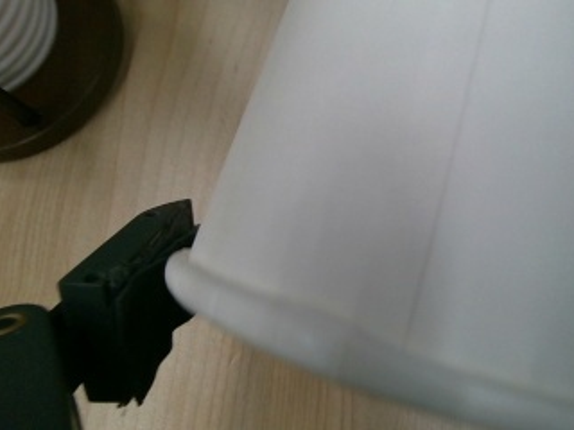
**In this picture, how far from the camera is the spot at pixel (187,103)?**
Approx. 6.8 inches.

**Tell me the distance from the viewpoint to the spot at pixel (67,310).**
Approx. 2.6 inches.

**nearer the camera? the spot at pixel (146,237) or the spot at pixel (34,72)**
The spot at pixel (146,237).

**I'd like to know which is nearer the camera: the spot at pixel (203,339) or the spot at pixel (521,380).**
The spot at pixel (521,380).

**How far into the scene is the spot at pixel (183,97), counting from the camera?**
Approx. 6.8 inches.

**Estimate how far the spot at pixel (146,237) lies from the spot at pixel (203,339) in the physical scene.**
Approx. 3.5 inches.

